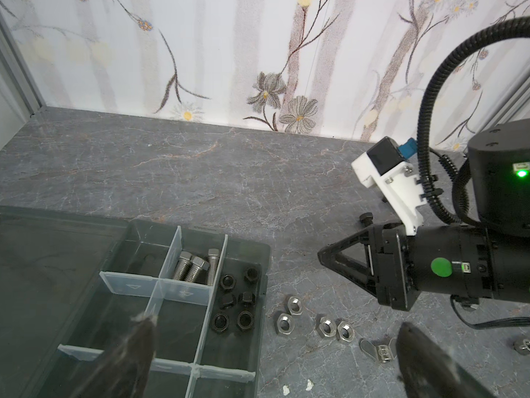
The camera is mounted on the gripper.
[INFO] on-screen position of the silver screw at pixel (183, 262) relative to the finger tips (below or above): above
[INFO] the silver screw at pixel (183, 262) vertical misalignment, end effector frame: 142 mm down
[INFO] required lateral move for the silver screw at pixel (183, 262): left
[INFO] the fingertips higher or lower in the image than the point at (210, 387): higher
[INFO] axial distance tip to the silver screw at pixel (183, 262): 201 mm
